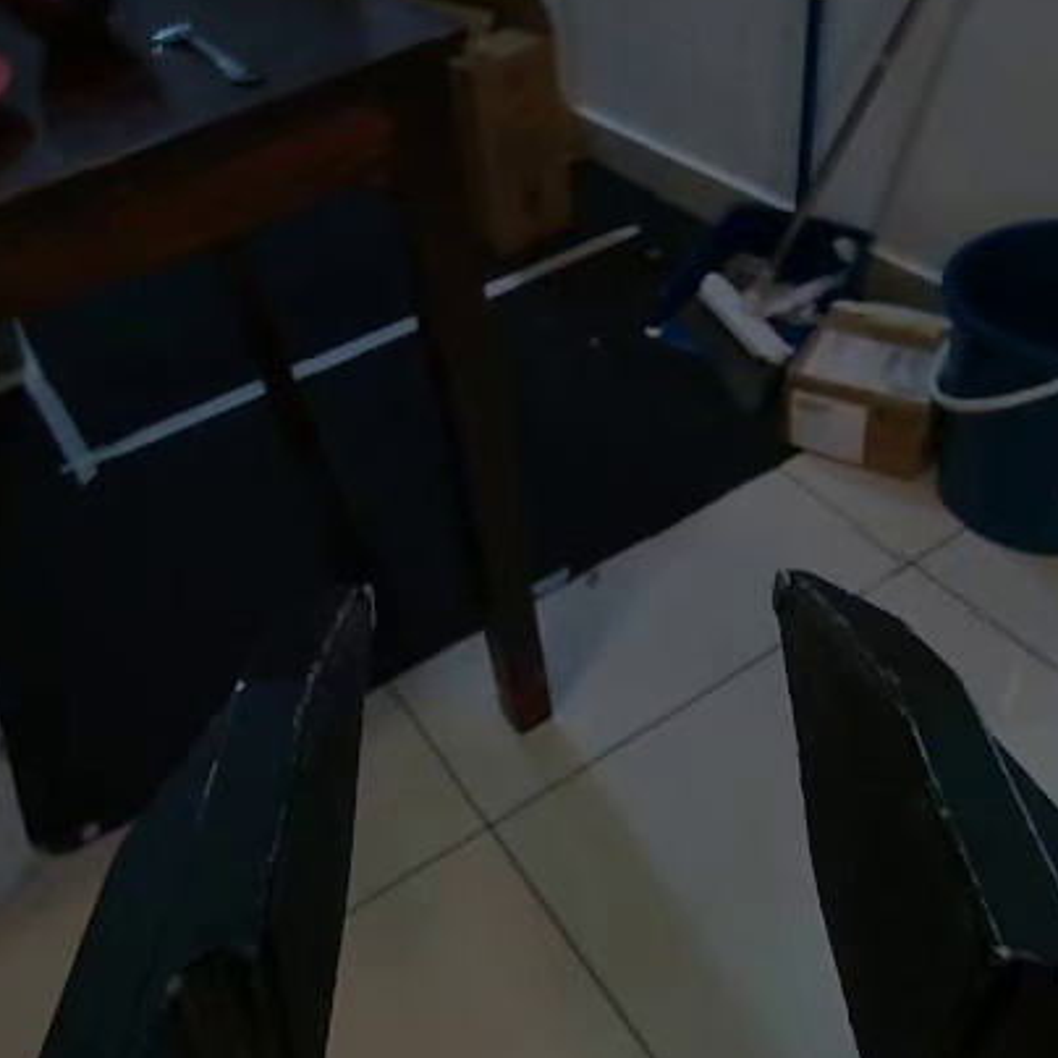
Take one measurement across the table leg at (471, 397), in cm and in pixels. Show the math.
True size ≈ 5.2 cm
Edges: (440, 403), (507, 391)
Size in the image = √((507 − 440)² + (403 − 391)²) = 68 px
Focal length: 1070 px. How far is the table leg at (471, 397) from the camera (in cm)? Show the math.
Depth = focal length × true size ÷ size in the image = 1070 × 5.2 ÷ 68 = 81.8 cm
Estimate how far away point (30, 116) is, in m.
0.627
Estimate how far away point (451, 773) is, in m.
1.030
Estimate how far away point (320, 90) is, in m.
0.598
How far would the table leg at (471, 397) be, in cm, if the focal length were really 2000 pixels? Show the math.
Depth = focal length × true size ÷ size in the image = 2000 × 5.2 ÷ 68 = 152.9 cm
